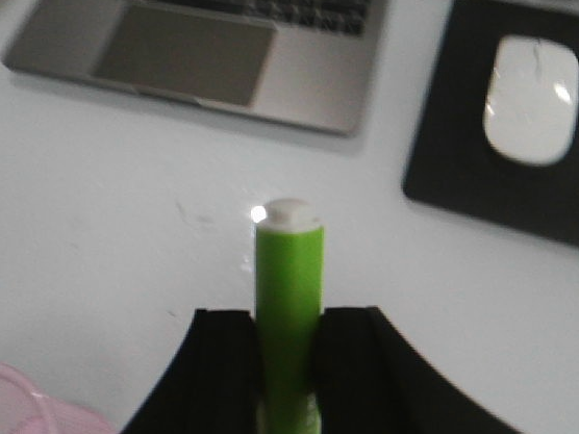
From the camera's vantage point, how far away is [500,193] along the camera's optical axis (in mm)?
358

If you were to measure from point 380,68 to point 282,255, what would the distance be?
1.157 feet

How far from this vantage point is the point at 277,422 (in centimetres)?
11.2

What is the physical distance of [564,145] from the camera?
0.354m

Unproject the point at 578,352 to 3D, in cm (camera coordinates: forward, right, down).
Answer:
(30.8, 16.9, 7.9)

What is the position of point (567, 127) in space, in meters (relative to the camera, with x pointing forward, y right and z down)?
(0.357, 0.189, -0.061)

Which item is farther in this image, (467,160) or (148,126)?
(148,126)

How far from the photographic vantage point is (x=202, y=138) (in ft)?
1.292

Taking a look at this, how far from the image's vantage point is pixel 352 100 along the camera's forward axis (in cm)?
39.3

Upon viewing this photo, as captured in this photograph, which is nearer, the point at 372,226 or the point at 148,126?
the point at 372,226

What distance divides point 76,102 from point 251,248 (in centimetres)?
19.9

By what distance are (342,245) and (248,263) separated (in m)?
0.064

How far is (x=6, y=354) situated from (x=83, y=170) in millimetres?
139

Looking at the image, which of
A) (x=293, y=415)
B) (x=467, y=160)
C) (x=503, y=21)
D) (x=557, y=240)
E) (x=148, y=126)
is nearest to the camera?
(x=293, y=415)

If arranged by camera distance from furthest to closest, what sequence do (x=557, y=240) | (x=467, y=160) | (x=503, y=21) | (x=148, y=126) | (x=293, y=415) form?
1. (x=503, y=21)
2. (x=148, y=126)
3. (x=467, y=160)
4. (x=557, y=240)
5. (x=293, y=415)

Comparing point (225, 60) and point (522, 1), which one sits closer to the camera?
point (225, 60)

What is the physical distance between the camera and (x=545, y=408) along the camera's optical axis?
11.58 inches

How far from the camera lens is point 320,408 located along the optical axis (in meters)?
0.090

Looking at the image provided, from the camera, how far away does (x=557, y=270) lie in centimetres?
33.2

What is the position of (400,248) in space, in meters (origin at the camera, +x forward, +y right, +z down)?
(0.344, 0.074, 0.021)

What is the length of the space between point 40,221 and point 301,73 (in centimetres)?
22.5

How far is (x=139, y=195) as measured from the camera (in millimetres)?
372

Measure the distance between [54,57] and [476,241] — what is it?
36.3cm
